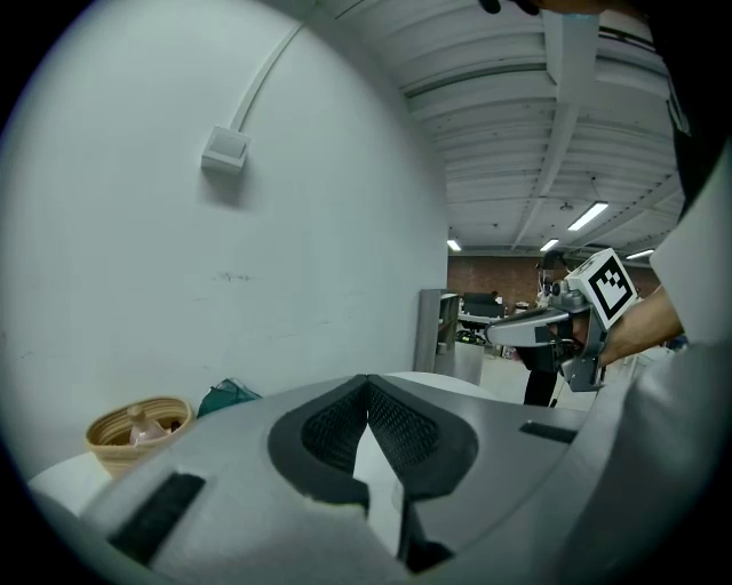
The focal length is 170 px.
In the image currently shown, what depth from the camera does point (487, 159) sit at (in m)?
1.560

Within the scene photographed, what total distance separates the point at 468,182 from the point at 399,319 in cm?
257.4

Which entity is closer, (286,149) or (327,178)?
(286,149)

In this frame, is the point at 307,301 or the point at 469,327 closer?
the point at 307,301

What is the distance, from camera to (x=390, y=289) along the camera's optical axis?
33.81 inches

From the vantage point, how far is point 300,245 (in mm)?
451

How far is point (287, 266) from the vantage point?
16.84 inches

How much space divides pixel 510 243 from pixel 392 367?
5.847 metres

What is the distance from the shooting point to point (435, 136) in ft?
4.666

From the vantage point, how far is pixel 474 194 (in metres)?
2.449

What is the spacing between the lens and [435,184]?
1427mm

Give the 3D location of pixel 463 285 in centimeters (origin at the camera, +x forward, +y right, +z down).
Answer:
(484.8, 298.8, -19.9)

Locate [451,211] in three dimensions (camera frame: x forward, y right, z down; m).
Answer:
(3.261, 1.815, -1.695)

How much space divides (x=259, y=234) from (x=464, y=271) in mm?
5579

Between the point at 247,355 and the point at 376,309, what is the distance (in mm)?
542

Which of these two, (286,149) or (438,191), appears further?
(438,191)

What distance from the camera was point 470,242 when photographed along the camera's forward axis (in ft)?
15.075

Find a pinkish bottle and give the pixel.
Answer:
[144, 426]
